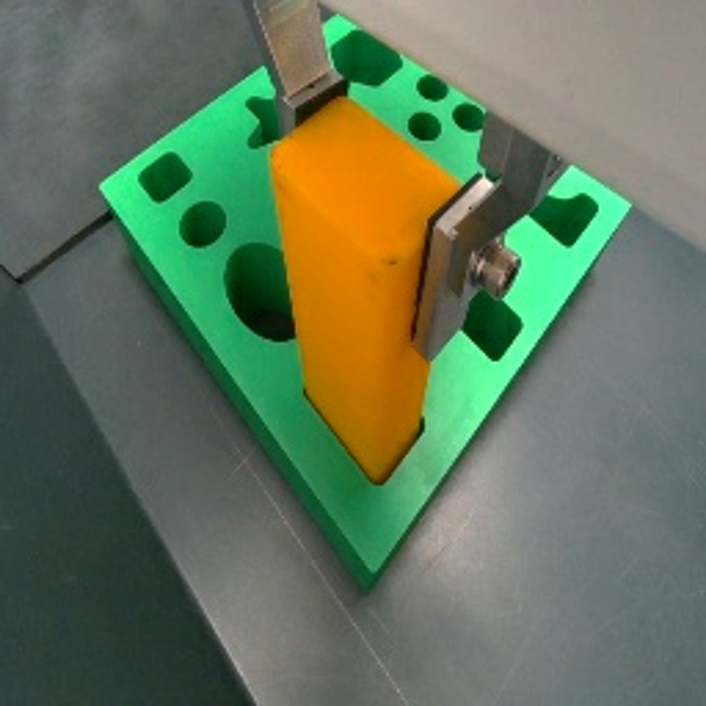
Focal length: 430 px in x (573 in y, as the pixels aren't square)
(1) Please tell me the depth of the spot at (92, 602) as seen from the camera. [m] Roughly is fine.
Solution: 0.16 m
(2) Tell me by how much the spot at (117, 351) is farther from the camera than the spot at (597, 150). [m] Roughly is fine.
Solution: 0.21 m
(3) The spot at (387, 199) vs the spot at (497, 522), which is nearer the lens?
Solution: the spot at (387, 199)
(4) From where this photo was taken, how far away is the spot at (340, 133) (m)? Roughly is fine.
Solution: 0.13 m
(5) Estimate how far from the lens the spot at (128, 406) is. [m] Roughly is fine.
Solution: 0.26 m
